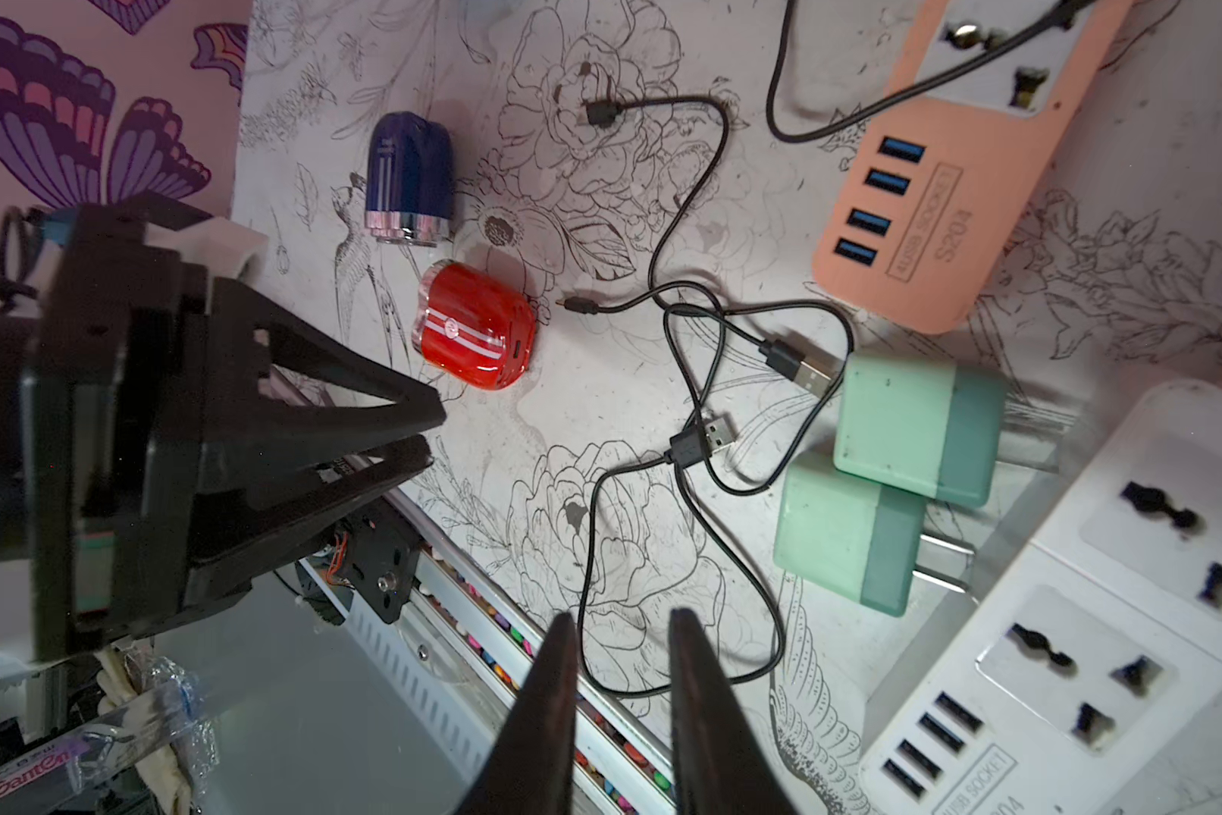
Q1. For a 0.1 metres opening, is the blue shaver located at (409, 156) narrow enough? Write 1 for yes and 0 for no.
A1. 1

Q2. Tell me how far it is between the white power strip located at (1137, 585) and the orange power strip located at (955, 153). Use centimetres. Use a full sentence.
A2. In the real scene, the white power strip located at (1137, 585) and the orange power strip located at (955, 153) are separated by 12.1 centimetres, point to point.

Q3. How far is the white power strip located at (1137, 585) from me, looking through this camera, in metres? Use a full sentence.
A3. The white power strip located at (1137, 585) appears at a camera distance of 0.138 metres.

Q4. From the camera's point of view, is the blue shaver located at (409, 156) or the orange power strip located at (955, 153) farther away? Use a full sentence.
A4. As for the orange power strip located at (955, 153) and the blue shaver located at (409, 156), the farther away is the blue shaver.

